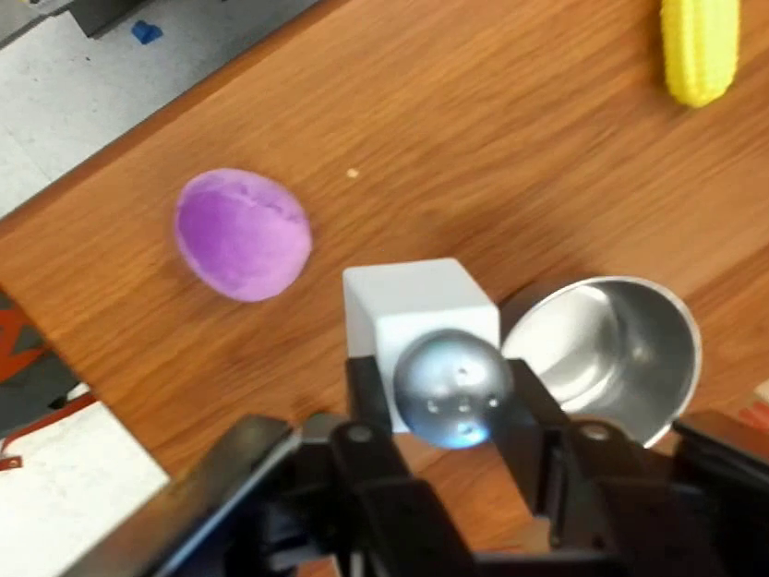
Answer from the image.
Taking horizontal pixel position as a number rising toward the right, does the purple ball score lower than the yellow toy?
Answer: Yes
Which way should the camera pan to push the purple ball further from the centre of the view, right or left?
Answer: Right
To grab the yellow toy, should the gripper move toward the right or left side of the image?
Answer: Right
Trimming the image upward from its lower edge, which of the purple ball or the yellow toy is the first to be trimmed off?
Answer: The purple ball
